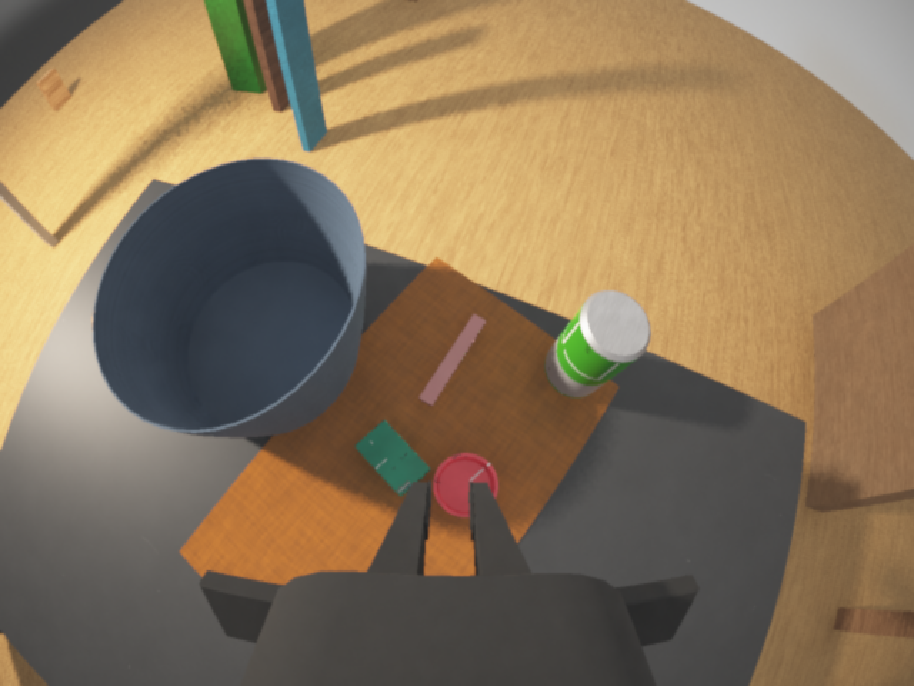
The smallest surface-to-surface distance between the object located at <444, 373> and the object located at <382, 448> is 41mm.
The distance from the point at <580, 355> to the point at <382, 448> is 197mm.
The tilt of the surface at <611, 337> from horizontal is 0 deg.
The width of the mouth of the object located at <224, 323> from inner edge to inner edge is 251mm.
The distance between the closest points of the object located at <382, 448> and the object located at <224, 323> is 46mm.
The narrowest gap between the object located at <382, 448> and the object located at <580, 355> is 151mm.
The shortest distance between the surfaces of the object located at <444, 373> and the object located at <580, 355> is 74mm.
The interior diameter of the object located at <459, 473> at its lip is 54mm.
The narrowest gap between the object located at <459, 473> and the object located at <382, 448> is 6mm.
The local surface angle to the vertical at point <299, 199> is 8 deg.
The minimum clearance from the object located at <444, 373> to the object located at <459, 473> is 55mm.
